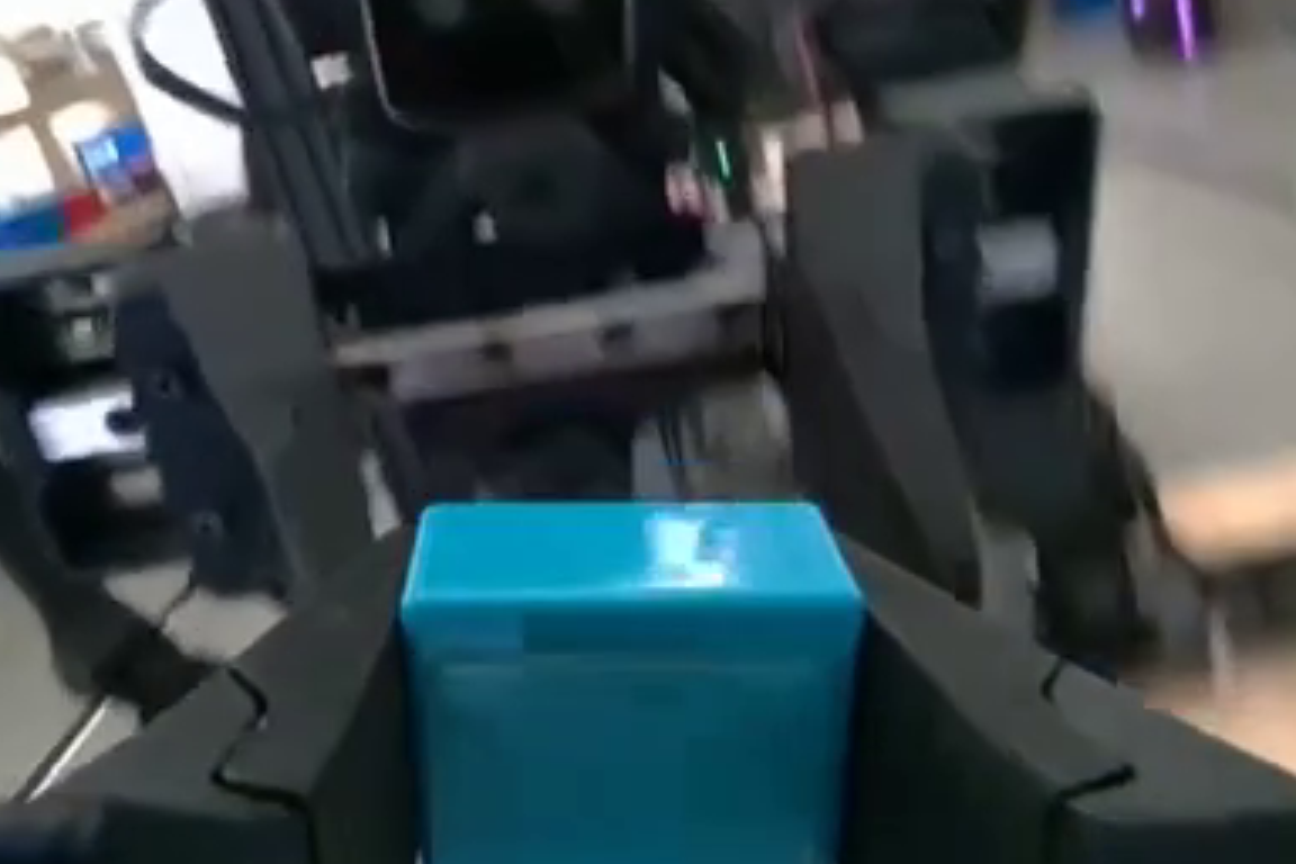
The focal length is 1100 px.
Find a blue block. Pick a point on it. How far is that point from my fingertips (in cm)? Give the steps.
Where the fingertips would meet: pixel (626, 578), depth ≈ 10.9 cm
Blue block: pixel (632, 632), depth ≈ 8.0 cm
Forward = object depth - fingertip depth = 8.0 - 10.9 = -2.9 cm
Right of the fingertips ≈ -0.2 cm
Down from the fingertips ≈ -0.1 cm
Straight-line distance = √(forward² + right² + down²) = √((-2.9)² + (-0.2)² + (-0.1)²) = 2.9 cm
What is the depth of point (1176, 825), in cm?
5.3
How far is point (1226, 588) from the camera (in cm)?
65.6
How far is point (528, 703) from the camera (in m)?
0.082
